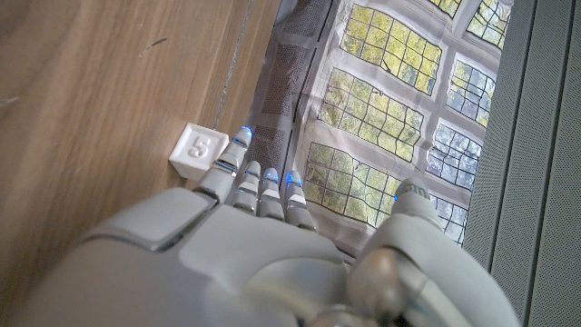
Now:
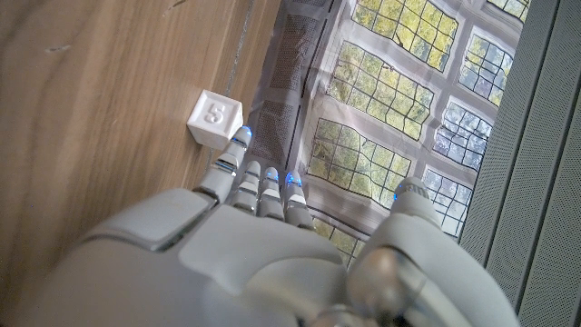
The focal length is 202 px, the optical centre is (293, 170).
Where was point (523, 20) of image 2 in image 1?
[501, 47]
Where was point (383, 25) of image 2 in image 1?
[371, 53]
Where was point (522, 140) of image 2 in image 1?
[511, 157]
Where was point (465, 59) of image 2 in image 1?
[451, 83]
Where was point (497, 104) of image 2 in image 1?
[485, 124]
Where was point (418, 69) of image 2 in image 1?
[406, 93]
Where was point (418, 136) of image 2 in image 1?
[410, 158]
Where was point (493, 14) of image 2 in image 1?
[473, 41]
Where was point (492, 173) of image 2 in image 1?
[485, 189]
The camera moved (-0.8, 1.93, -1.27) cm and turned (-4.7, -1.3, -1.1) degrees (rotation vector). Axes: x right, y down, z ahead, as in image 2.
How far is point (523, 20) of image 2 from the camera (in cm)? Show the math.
Match in image 1: (501, 47)
Lens distortion: small, but non-square pixels can throw off triangulation
Depth ~ 70.2 cm
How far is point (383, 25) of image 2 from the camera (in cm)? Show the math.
Match in image 1: (371, 53)
Lens distortion: small, but non-square pixels can throw off triangulation
Depth ~ 61.0 cm
